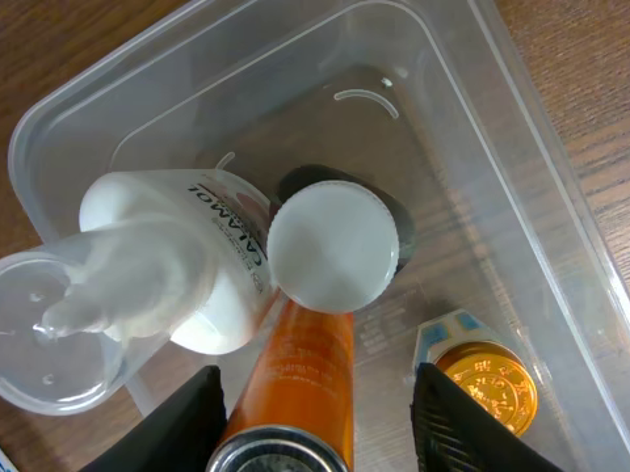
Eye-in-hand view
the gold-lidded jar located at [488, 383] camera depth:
16 centimeters
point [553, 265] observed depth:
20 centimeters
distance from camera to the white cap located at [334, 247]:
9 centimeters
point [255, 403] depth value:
8 centimeters
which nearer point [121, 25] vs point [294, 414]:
point [294, 414]
